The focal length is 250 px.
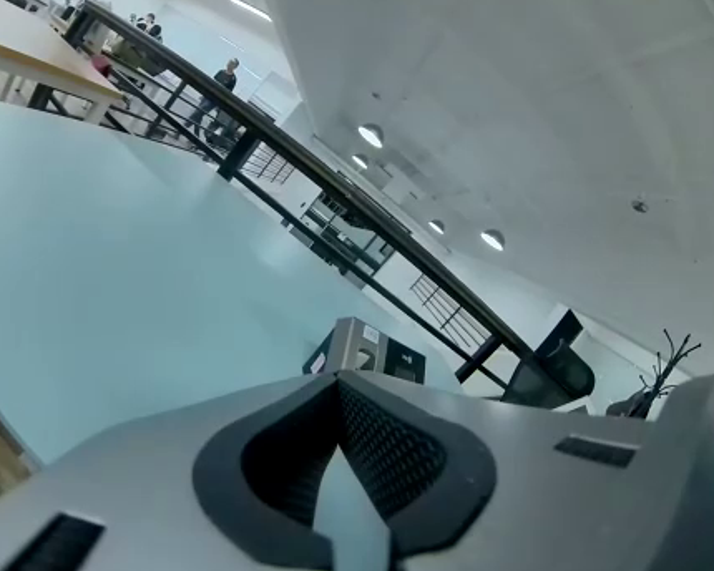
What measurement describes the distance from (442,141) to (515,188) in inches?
61.53

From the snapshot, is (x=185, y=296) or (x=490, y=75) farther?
(x=490, y=75)

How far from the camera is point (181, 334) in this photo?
0.704ft

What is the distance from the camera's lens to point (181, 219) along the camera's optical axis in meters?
0.371

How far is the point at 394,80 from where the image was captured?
3.353m

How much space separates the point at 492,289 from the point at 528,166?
3.106 m

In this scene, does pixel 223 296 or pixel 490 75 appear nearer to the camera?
pixel 223 296

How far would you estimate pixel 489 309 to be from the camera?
3.672 feet

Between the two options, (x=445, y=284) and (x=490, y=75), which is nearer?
(x=445, y=284)

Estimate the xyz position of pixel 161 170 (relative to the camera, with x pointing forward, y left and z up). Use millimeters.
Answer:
(438, 447, 250)

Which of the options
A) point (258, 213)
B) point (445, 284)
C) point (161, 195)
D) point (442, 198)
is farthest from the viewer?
point (442, 198)

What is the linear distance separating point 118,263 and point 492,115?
4.131 m

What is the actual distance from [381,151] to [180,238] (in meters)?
6.450

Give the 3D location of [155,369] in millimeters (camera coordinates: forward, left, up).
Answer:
(166, 158, -73)

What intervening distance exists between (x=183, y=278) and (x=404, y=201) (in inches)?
271.56

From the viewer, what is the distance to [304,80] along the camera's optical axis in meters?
3.243

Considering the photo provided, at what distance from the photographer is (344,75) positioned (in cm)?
353.0

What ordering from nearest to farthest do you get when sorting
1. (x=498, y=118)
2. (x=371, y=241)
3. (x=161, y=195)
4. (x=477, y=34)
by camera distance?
(x=161, y=195) < (x=477, y=34) < (x=498, y=118) < (x=371, y=241)

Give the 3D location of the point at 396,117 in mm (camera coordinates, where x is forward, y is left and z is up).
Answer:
(4253, -823, 3305)

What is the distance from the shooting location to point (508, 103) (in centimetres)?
246.4

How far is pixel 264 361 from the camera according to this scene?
28.2 cm

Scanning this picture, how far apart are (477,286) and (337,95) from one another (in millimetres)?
5380

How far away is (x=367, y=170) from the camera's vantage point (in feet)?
20.171
